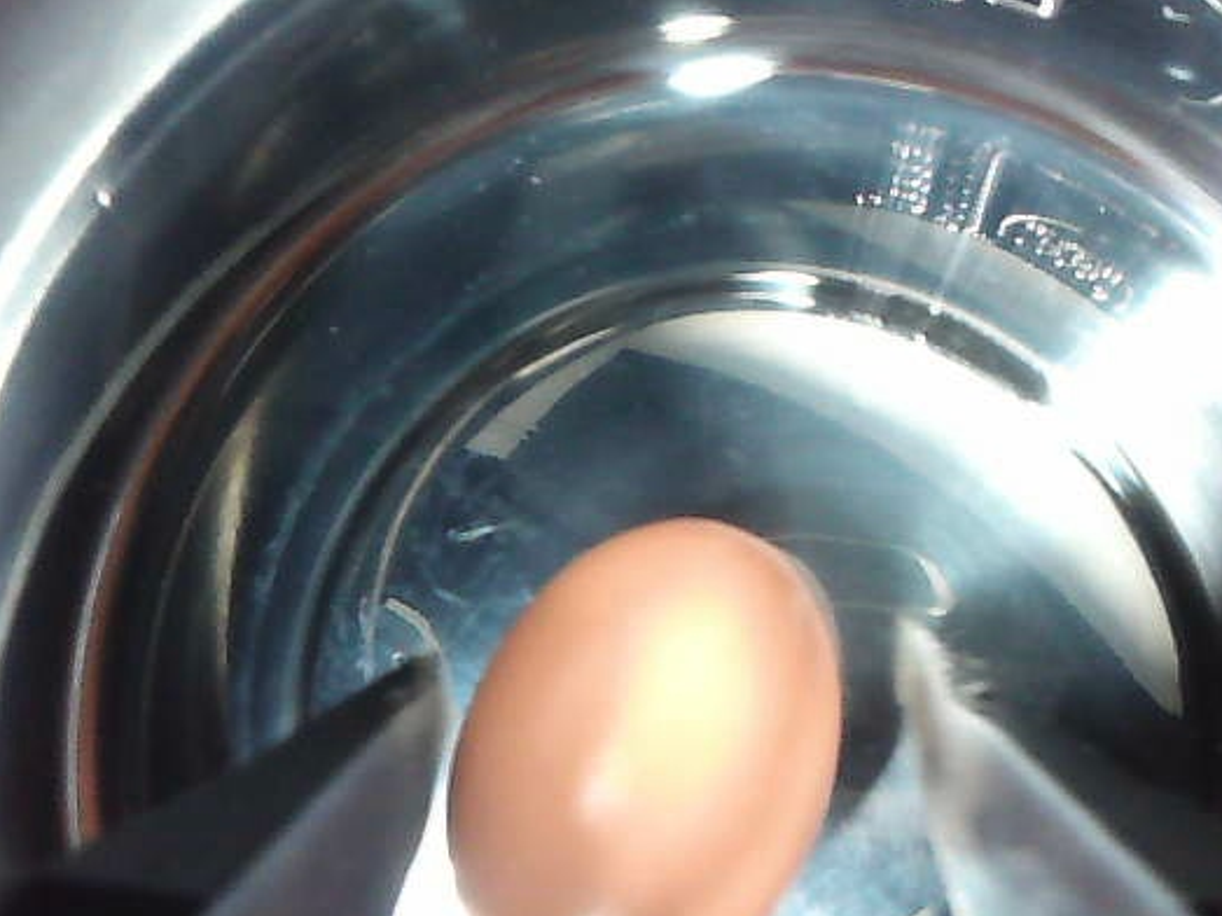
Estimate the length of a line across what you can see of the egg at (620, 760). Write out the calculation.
Physical size ≈ 4.1 cm
Edge pixels: (480, 690), (806, 853)
Size in pixels = √((806 - 480)² + (853 - 690)²) = 364 px
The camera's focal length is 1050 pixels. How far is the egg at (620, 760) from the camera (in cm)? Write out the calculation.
Depth = focal length × physical size / size in pixels = 1050 × 4.1 / 364 = 11.8 cm
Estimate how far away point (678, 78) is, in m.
0.131
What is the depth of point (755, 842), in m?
0.113
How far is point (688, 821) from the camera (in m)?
0.111
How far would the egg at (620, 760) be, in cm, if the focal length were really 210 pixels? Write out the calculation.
Depth = focal length × physical size / size in pixels = 210 × 4.1 / 364 = 2.4 cm
